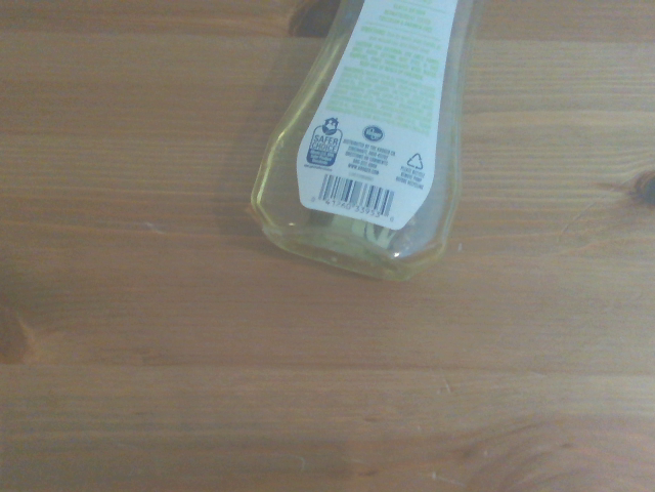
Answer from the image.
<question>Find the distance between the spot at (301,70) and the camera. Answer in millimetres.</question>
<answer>Around 266 mm.</answer>
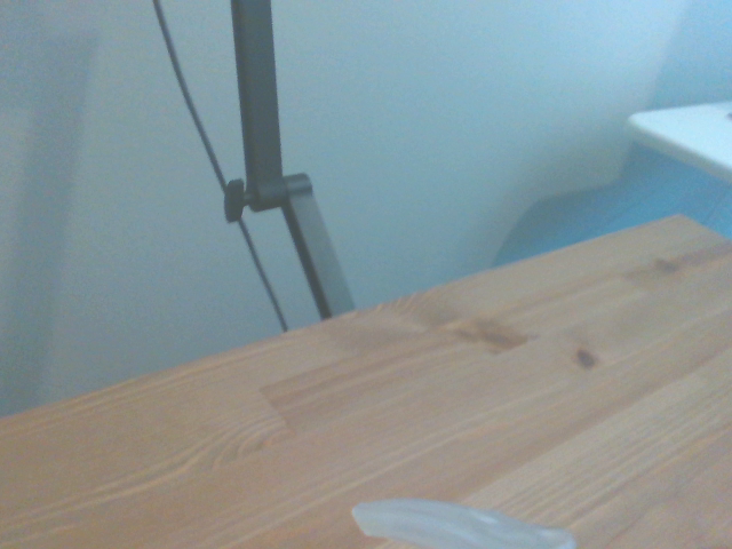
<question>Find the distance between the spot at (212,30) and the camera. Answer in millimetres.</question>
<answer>Around 685 mm.</answer>
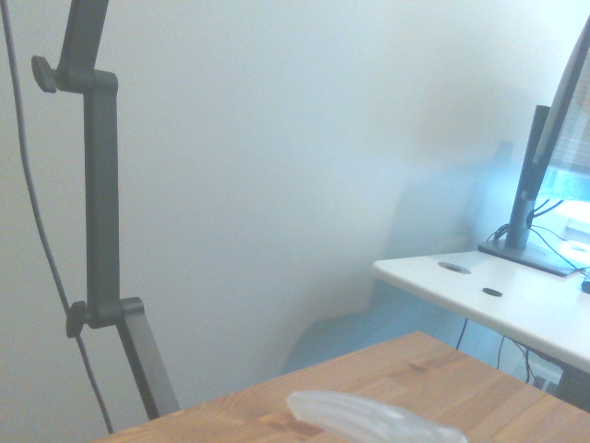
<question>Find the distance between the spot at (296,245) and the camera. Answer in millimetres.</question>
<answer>Around 1048 mm.</answer>
